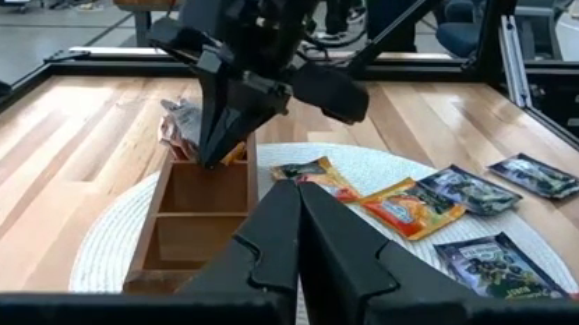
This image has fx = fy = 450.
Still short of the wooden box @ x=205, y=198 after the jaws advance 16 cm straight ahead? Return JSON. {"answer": true}
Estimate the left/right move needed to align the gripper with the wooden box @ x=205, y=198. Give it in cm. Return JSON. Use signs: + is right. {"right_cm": -5.9}
